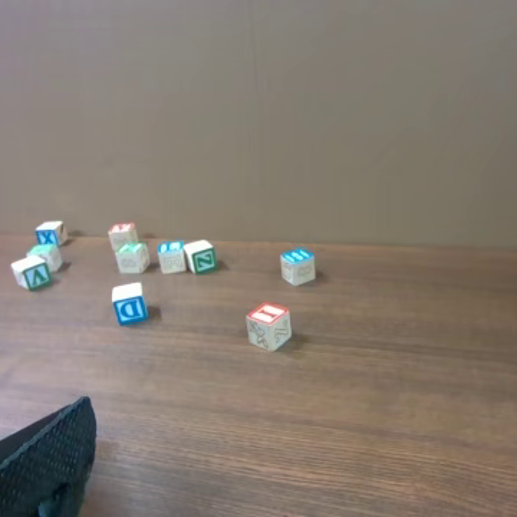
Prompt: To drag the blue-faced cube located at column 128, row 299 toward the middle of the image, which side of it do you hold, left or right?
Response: right

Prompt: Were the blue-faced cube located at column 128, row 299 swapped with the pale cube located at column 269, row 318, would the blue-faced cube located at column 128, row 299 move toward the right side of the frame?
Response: yes

